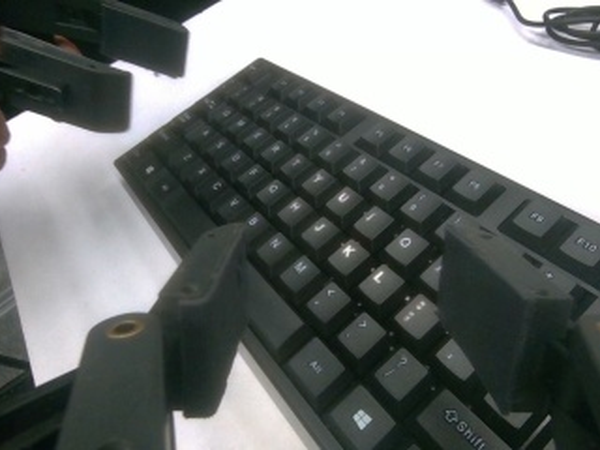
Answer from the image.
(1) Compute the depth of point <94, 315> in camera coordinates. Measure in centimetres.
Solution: 21.4 centimetres
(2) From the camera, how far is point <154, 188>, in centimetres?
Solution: 23.6 centimetres
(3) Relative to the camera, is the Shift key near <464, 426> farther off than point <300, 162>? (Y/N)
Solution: N
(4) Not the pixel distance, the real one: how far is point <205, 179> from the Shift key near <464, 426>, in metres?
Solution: 0.170 metres
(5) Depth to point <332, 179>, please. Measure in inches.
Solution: 7.7 inches
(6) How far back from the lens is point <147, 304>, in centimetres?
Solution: 20.9 centimetres
